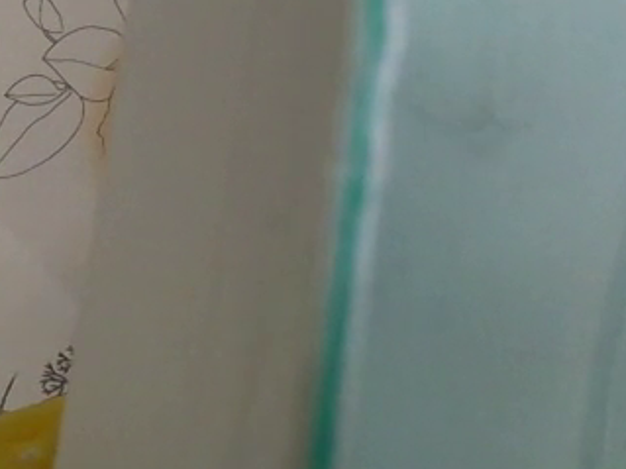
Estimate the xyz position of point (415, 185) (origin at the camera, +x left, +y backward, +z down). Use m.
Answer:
(-0.008, -0.056, -0.004)

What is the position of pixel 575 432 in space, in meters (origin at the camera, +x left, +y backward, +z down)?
(-0.021, -0.062, 0.015)

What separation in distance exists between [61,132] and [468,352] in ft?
0.401

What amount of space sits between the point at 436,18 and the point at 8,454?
59 millimetres

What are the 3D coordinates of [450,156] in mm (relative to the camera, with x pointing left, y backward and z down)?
(-10, -57, -6)

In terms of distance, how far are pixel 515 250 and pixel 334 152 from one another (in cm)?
1.6

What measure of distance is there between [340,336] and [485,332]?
11mm

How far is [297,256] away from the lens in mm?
56

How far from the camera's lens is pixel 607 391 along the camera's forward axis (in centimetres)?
6.2

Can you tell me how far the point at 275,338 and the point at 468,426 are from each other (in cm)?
1.6

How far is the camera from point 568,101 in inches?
2.28

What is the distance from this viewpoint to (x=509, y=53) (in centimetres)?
5.6

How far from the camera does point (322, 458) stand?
57mm

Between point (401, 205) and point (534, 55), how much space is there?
0.015m

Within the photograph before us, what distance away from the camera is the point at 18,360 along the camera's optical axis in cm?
16.3

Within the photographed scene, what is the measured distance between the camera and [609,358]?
0.062 m

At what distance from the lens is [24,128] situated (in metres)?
0.158

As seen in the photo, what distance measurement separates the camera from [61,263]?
161mm
